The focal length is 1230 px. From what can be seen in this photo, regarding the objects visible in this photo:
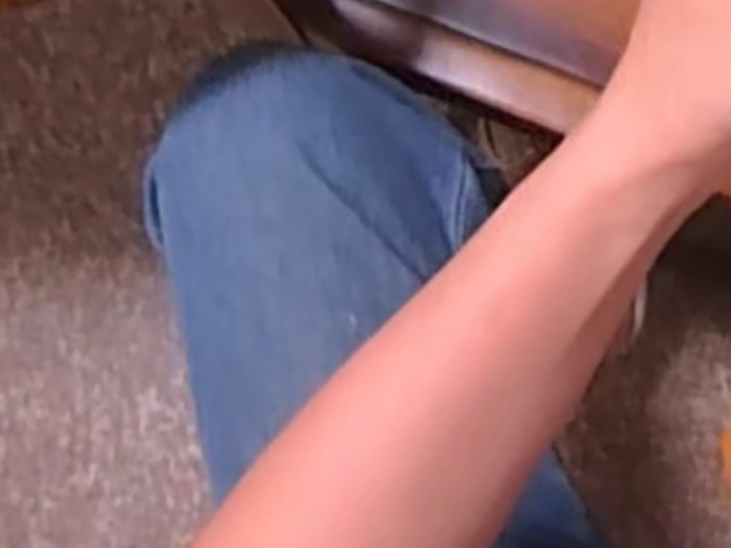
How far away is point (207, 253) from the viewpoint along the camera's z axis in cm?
55.7

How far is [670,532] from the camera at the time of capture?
1.046 m

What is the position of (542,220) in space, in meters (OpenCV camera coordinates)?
(0.050, -0.015, 0.342)

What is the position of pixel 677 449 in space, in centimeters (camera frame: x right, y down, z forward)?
(27.6, 15.5, 105.7)

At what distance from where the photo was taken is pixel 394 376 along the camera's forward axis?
1.180ft

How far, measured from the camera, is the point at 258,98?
54.5 cm

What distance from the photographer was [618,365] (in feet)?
3.521

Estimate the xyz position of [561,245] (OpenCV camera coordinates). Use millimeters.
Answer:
(55, -8, 339)

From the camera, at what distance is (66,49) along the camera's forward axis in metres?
1.240

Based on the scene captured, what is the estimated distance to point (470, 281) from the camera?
1.157 ft

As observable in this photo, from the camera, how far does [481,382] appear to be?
1.161 feet

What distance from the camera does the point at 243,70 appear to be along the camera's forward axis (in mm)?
555
